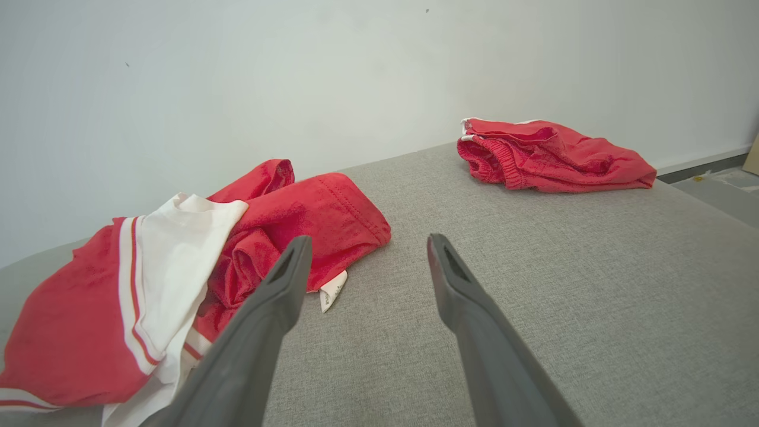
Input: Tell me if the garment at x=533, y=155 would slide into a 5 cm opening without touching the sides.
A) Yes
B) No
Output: B) No
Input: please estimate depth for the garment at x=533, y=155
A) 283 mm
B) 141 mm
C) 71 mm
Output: A) 283 mm
